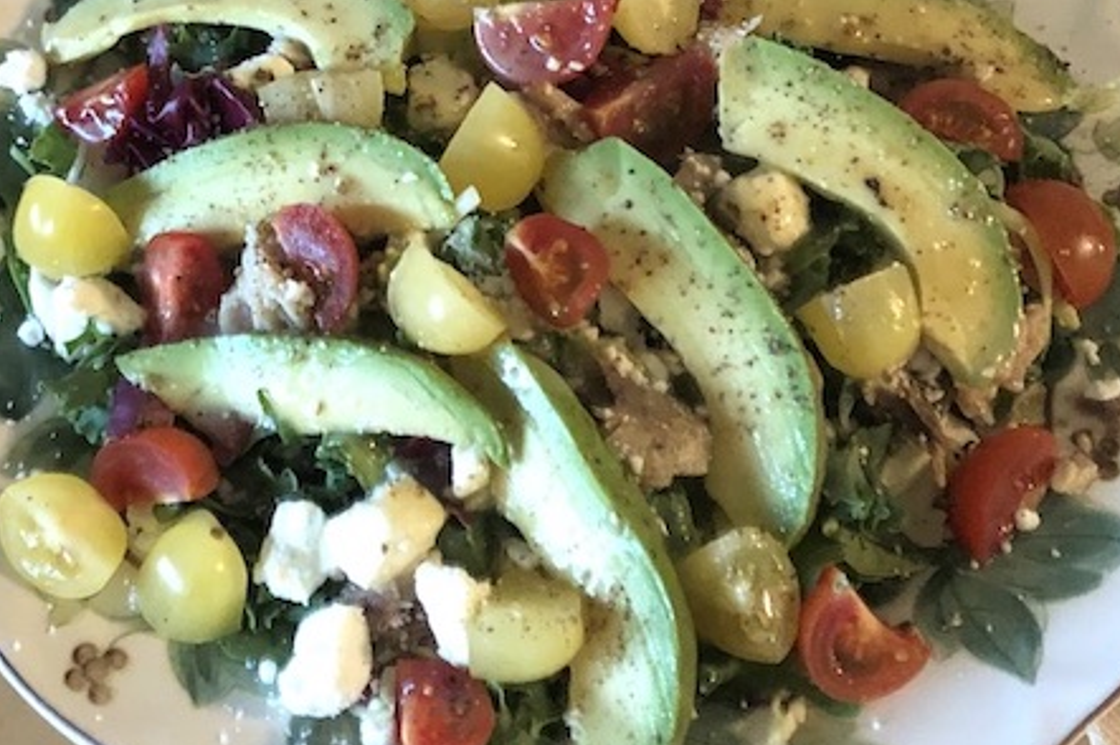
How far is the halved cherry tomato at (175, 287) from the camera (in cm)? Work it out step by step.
Edges: (181, 231), (181, 340)
Actual span ≈ 2.3 cm
Span in the image = 340 - 231 = 109 px
Focal length ≈ 1610 px
Distance from the camera = focal length * actual span / span in the image = 1610 * 2.3 / 109 = 34.0 cm
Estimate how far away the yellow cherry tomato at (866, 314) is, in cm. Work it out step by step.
Edges: (807, 334), (914, 288)
Actual span ≈ 2.5 cm
Span in the image = sqrt((914 - 807)^2 + (334 - 288)^2) = 116 px
Distance from the camera = focal length * actual span / span in the image = 1610 * 2.5 / 116 = 34.7 cm
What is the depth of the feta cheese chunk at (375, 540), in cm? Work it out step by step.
Edges: (325, 572), (436, 498)
Actual span ≈ 2.6 cm
Span in the image = sqrt((436 - 325)^2 + (572 - 498)^2) = 133 px
Distance from the camera = focal length * actual span / span in the image = 1610 * 2.6 / 133 = 31.5 cm
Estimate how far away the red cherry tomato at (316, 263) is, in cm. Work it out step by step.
Edges: (289, 206), (348, 330)
Actual span ≈ 2.8 cm
Span in the image = sqrt((348 - 289)^2 + (330 - 206)^2) = 137 px
Distance from the camera = focal length * actual span / span in the image = 1610 * 2.8 / 137 = 32.9 cm
